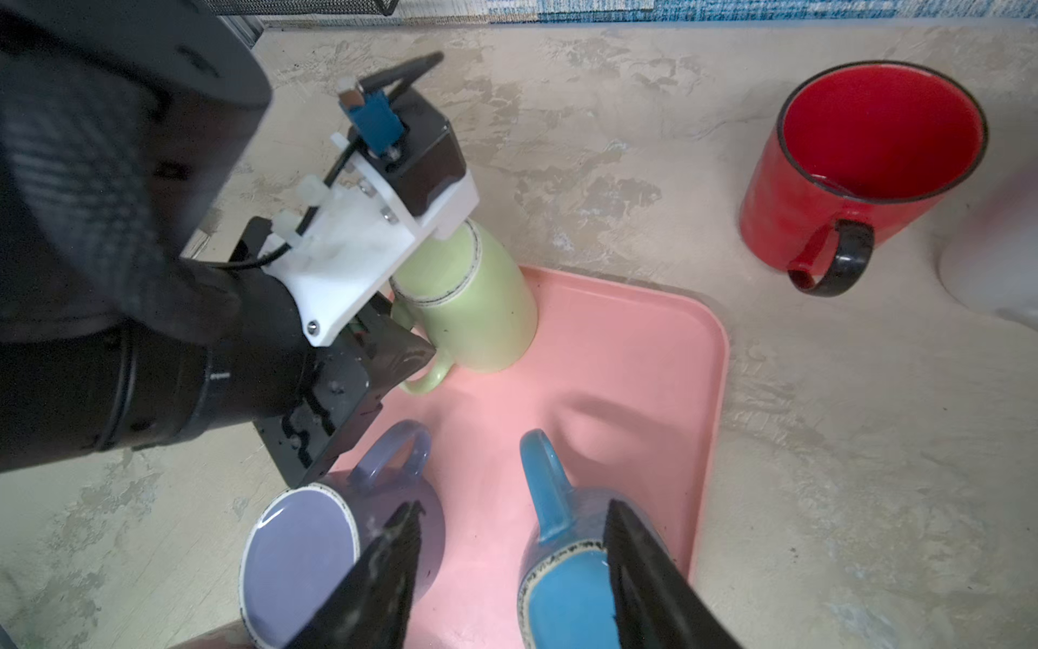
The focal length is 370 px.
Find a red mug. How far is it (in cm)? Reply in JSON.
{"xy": [877, 138], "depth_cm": 22.5}
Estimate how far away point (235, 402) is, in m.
0.13
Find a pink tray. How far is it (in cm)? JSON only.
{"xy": [618, 377], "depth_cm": 26.1}
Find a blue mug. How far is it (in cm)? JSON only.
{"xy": [567, 609], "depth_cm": 13.7}
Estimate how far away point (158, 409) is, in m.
0.11
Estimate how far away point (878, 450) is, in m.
0.21
